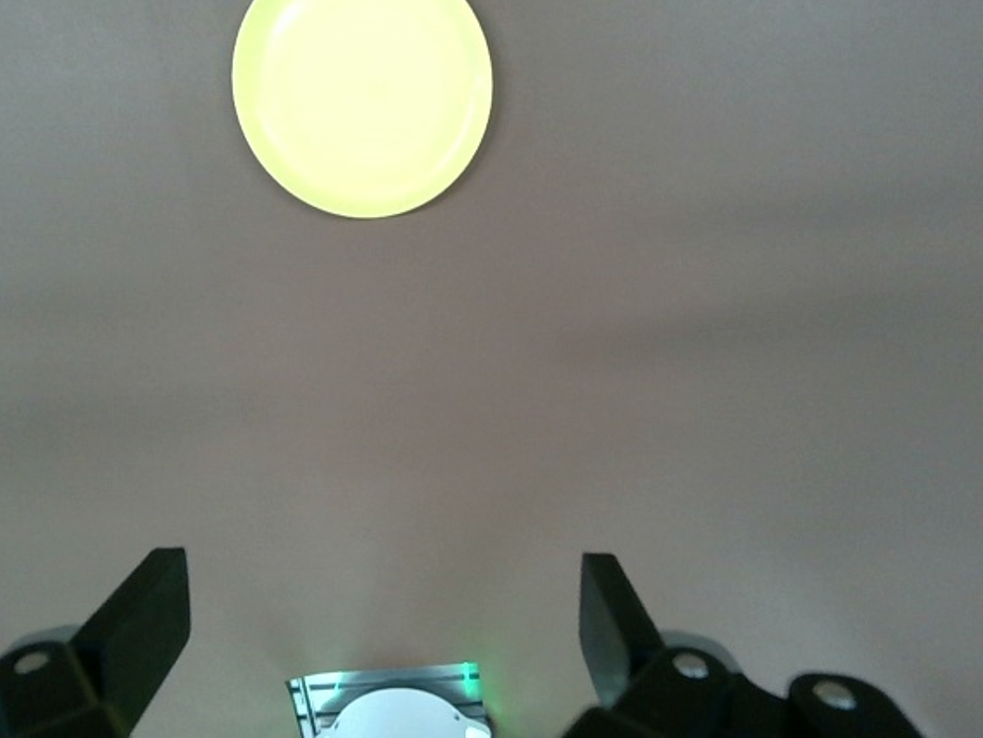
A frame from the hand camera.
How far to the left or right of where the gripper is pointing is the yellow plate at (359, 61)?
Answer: Left 0.040 m
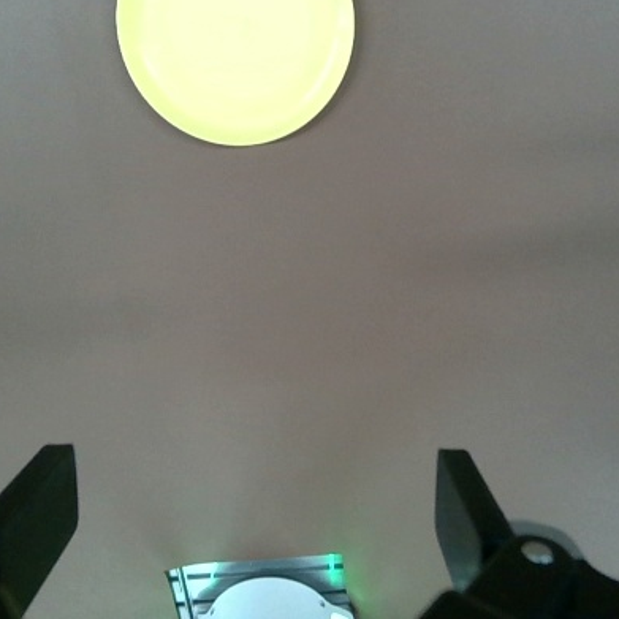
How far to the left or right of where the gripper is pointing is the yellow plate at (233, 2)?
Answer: Left 0.041 m
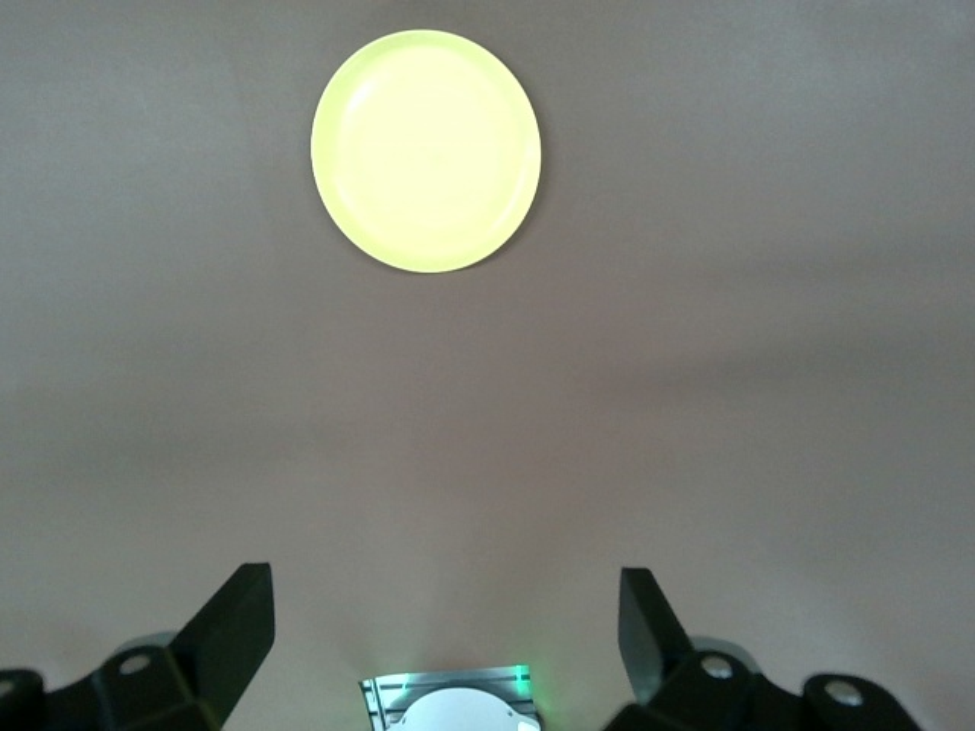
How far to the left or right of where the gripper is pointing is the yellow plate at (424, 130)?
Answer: Left 0.040 m
